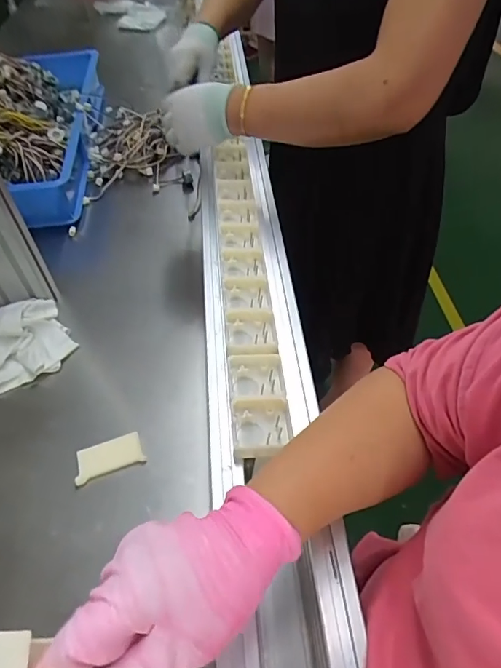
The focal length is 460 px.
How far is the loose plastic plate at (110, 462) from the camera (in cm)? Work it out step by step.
Endpoints: (74, 481), (146, 457)
Real size ~ 8.8 cm
Apparent size = sqrt((146 - 74)**2 + (481 - 457)**2) = 76 px
Depth = focal length * real size / apparent size = 460 * 8.8 / 76 = 53.3 cm
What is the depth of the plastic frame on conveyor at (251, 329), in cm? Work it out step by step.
Endpoints: (225, 332), (275, 332)
Real size ~ 5.3 cm
Apparent size = 275 - 225 = 50 px
Depth = focal length * real size / apparent size = 460 * 5.3 / 50 = 48.8 cm
